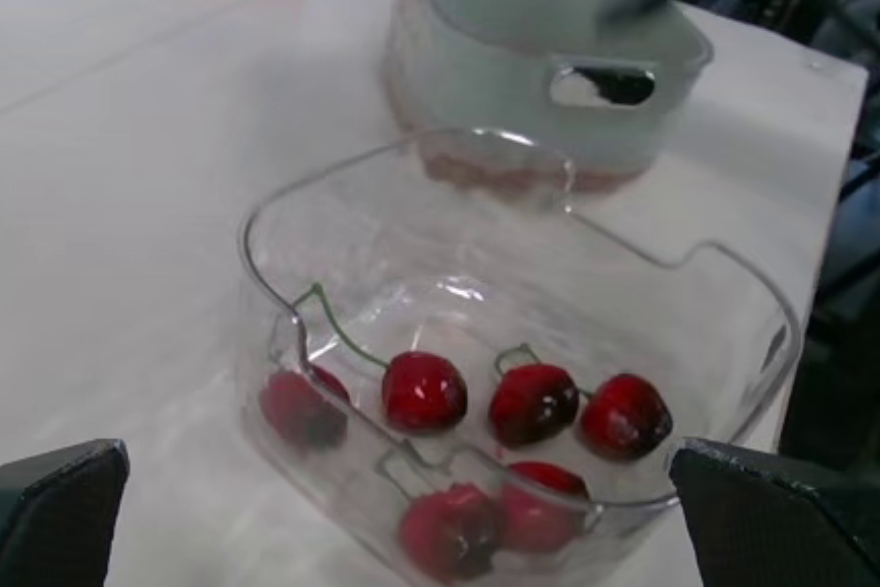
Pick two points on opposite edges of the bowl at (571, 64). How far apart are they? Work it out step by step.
Real size: about 16.1 cm
Endpoints: (395, 5), (684, 102)
Size in pixels = sqrt((684 - 395)^2 + (102 - 5)^2) = 305 px
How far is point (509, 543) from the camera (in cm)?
23.9
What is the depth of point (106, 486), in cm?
9.5
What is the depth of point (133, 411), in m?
0.278
